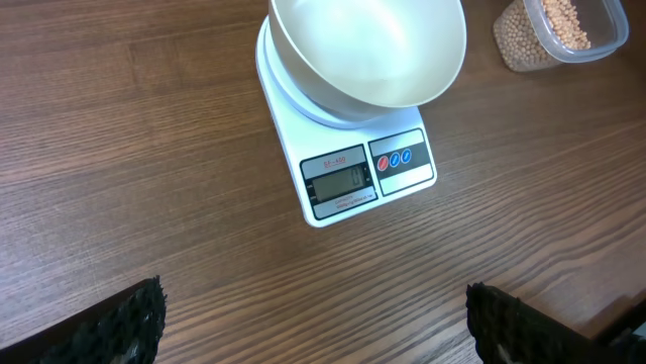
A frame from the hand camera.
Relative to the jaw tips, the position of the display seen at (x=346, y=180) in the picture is higher.
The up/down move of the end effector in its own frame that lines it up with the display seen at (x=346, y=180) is 6 cm down.
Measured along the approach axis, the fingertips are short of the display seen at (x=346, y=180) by 20 cm.
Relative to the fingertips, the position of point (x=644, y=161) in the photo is higher.
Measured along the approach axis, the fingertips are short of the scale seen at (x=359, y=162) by 22 cm.
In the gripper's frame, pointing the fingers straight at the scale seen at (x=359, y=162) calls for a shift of 3 cm right and 5 cm down.
